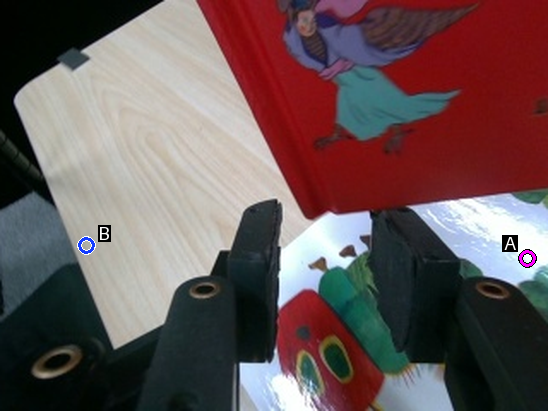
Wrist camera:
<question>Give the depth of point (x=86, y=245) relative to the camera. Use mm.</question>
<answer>200 millimeters.</answer>
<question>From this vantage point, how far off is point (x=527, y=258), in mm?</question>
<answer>114 millimeters.</answer>
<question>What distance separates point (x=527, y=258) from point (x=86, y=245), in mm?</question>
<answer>199 millimeters.</answer>
